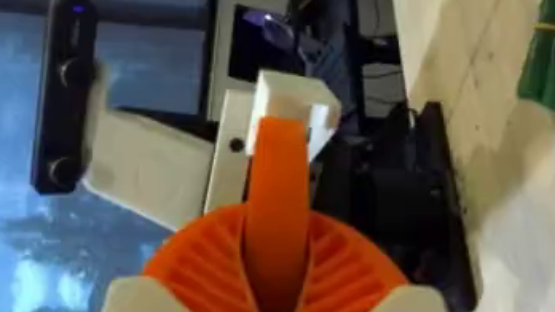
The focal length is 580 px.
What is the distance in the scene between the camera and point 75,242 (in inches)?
81.50

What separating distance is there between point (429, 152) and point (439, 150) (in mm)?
13

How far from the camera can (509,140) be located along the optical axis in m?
0.399

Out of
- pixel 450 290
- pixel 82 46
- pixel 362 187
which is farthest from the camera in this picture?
pixel 362 187

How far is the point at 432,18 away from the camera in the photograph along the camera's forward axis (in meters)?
0.562

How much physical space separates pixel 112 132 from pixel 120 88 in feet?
6.747

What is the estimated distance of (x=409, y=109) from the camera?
0.560m

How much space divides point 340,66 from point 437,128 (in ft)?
1.327

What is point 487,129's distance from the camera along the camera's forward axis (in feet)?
1.419

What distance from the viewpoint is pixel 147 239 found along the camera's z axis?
6.908 feet

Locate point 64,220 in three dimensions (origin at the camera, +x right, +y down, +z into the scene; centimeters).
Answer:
(-77.8, 23.7, 209.7)

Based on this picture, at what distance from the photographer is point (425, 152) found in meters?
0.511

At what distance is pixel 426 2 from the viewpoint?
587mm

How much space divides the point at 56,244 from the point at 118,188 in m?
1.869

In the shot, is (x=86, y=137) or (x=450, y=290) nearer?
(x=86, y=137)

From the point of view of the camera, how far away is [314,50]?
1037 mm

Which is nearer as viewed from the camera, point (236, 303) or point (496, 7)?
point (236, 303)

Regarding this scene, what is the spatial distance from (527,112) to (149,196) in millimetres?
244

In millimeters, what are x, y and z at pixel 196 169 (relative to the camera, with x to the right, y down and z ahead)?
(-47, 8, 336)

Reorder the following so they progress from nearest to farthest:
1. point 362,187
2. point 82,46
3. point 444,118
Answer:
1. point 82,46
2. point 362,187
3. point 444,118

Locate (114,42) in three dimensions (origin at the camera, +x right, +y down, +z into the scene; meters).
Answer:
(-0.670, -0.465, 2.397)

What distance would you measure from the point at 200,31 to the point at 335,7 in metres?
1.597

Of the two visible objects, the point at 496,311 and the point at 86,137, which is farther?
the point at 496,311
